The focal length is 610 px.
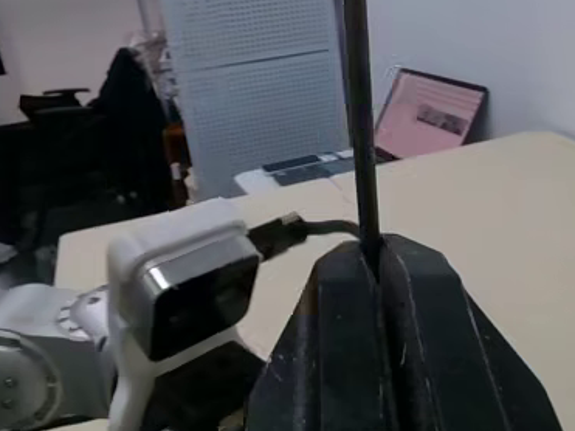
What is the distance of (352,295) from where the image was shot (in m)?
0.077

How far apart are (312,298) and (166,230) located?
13.8cm

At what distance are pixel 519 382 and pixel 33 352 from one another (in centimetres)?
26.2

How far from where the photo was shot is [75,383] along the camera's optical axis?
28.7 centimetres

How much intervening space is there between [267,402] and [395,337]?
0.018 metres

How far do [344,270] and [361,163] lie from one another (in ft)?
0.072

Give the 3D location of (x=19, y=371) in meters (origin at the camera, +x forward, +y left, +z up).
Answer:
(0.282, 0.123, -0.071)

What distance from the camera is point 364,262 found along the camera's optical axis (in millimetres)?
89

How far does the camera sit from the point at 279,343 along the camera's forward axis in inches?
2.90

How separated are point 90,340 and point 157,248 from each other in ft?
0.341

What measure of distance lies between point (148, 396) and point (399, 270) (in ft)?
0.562

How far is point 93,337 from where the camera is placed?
28.3 cm

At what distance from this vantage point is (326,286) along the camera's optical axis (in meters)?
0.079

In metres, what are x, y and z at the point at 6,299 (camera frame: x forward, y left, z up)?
(0.306, 0.139, -0.042)

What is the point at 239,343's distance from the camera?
24.5 cm

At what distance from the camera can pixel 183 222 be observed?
21.4 cm

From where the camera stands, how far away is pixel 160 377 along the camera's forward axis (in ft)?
0.745

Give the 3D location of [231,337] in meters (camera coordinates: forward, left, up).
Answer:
(0.241, 0.022, -0.048)
